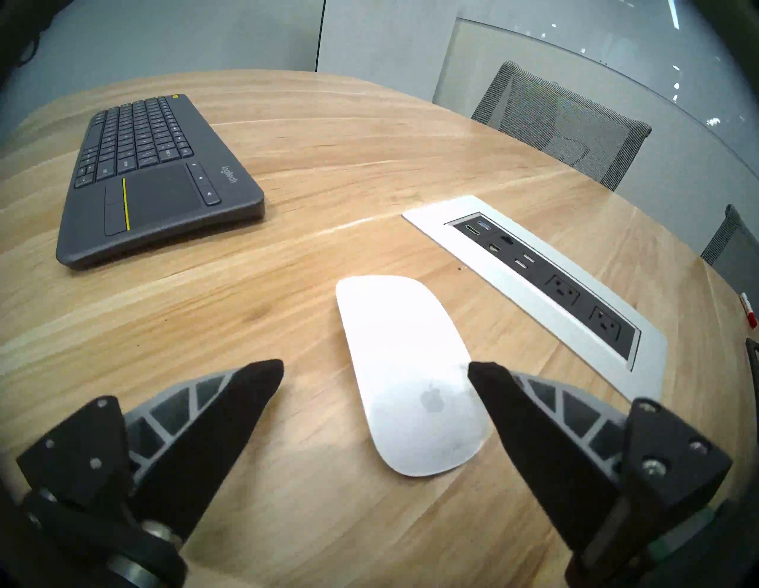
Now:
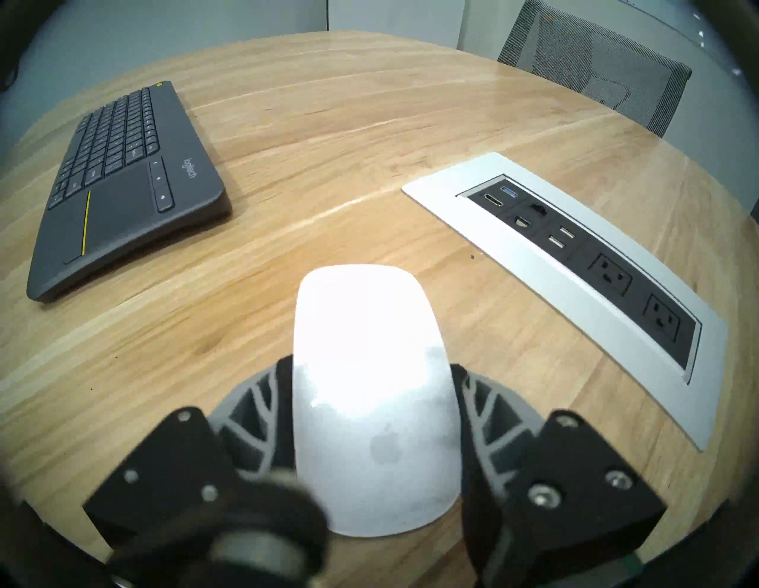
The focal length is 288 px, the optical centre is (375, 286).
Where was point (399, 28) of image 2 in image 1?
[381, 77]
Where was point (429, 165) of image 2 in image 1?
[421, 199]
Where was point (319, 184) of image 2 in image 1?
[334, 204]
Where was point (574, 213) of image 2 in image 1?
[534, 245]
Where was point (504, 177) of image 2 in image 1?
[480, 214]
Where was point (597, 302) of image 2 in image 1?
[553, 307]
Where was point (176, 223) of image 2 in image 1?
[220, 217]
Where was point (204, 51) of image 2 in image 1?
[208, 73]
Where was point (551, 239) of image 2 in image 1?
[516, 261]
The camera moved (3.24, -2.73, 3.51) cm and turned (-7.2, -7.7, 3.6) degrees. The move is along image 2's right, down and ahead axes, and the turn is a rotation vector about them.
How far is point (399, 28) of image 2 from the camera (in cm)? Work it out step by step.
Same point in image 1: (381, 77)
Lens distortion: too large to triangulate
Depth ≈ 177.0 cm
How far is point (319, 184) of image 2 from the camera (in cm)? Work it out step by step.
Same point in image 1: (334, 204)
Lens distortion: small
Without the rotation = (334, 204) rotated by (7.2, 7.7, -3.6) degrees = (366, 166)
Parallax in x = 366 - 319 = 47 px
Pixels from centre = 366 - 375 = -9 px
Depth = (focal length · move right - pixels from centre · move ahead) / parallax = (288 · 3.24 - (-9) · 3.51) / 47 = (933.12 - (-31.59)) / 47 = 964.71 / 47 = 20.5 cm
